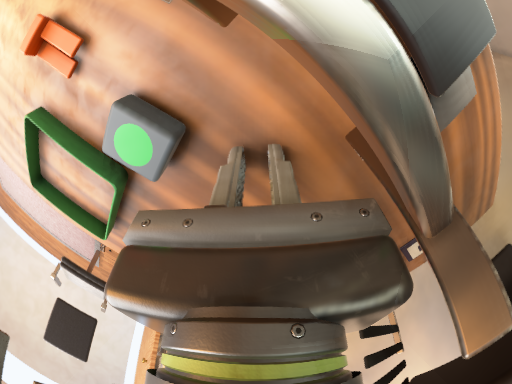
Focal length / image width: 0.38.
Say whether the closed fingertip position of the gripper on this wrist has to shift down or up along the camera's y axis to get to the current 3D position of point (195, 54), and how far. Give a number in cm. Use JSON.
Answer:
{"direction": "up", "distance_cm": 6.5}

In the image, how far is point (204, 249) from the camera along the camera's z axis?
6.4 cm

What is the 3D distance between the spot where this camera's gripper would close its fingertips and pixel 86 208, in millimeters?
256

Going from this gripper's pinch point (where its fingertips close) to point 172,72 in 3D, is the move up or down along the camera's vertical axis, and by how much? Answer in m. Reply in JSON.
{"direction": "up", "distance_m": 0.057}

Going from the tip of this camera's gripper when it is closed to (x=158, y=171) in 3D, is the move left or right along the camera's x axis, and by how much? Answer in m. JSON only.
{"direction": "left", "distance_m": 0.076}

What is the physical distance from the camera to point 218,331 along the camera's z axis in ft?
0.116

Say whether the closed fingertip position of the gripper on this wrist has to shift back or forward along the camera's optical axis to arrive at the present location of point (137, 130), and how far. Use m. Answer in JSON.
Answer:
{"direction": "back", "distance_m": 0.046}

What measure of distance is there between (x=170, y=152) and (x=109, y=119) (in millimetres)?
56

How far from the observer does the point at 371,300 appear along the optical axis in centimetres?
4.3

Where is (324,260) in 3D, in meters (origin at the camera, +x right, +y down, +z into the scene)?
(0.021, 0.021, 0.056)

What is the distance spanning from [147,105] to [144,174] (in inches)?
2.15

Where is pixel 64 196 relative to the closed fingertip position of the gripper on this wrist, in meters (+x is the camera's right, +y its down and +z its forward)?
(-0.284, 0.037, 0.030)

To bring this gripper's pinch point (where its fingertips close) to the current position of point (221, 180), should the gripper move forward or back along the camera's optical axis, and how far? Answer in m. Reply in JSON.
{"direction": "back", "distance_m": 0.043}

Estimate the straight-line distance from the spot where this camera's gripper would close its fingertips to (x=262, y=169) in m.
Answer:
0.015

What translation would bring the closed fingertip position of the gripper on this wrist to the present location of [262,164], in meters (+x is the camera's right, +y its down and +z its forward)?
(0.005, 0.007, 0.005)

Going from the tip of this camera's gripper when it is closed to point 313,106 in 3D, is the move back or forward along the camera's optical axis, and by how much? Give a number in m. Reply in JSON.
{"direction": "back", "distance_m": 0.028}

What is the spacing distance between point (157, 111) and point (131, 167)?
0.049 m

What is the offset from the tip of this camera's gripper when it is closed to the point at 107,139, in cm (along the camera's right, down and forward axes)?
(-11.6, -1.1, -4.3)

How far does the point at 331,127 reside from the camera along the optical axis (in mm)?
143

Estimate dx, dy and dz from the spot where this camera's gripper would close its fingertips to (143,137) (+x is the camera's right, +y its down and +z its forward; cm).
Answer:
(-8.0, -0.8, -4.2)
